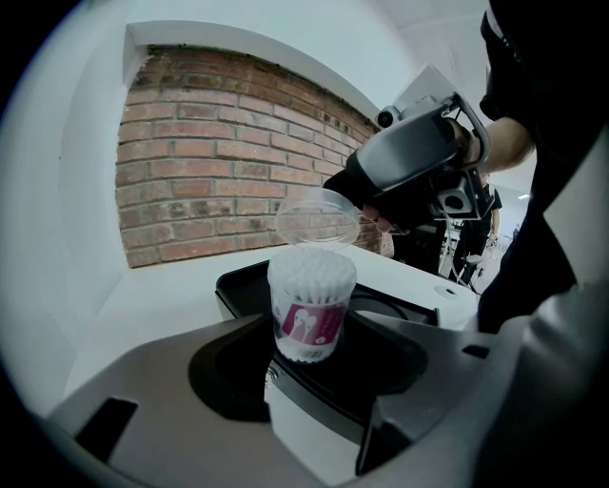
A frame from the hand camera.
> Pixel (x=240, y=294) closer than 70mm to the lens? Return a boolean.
False
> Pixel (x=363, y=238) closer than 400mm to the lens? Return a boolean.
False
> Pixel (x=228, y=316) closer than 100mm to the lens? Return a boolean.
False
